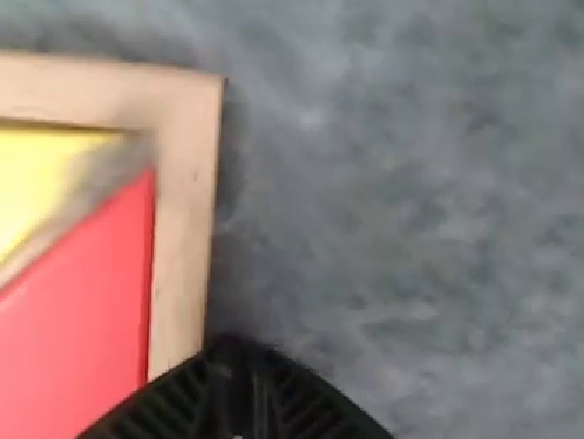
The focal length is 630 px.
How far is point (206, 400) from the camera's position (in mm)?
104

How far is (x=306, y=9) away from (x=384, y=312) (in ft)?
0.18

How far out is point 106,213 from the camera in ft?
0.34

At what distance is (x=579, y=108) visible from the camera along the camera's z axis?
0.351 ft

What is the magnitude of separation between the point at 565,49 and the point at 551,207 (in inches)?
1.02

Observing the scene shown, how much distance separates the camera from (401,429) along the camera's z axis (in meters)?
0.12

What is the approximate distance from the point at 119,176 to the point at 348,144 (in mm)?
39

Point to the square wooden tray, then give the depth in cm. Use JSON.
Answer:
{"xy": [186, 202], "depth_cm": 10.4}

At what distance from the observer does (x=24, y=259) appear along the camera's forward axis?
0.361 ft

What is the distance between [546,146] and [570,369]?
0.04m

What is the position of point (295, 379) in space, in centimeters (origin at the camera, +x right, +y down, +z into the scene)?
(0.1, 2.8, 11.1)

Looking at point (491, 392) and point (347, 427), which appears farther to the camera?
point (491, 392)

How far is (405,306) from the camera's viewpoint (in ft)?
0.38

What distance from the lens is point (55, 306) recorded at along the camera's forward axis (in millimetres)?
111

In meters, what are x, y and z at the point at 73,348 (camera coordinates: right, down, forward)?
(-0.040, 0.024, 0.114)

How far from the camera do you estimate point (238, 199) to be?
11.0 centimetres
